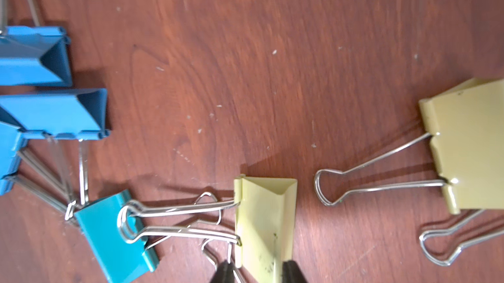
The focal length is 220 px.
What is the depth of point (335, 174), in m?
0.117
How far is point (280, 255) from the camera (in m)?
0.108
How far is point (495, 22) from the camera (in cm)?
9.4
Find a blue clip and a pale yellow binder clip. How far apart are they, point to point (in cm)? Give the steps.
Blue clip: at (20, 58), depth ≈ 10.8 cm
Pale yellow binder clip: at (262, 202), depth ≈ 11.1 cm
Gap in the image plane ≈ 13.7 cm
Depth gap = 11.1 − 10.8 = 0.3 cm
Total distance = √(gap in the image plane² + depth gap²) = √(13.7² + 0.3²) = 13.7 cm
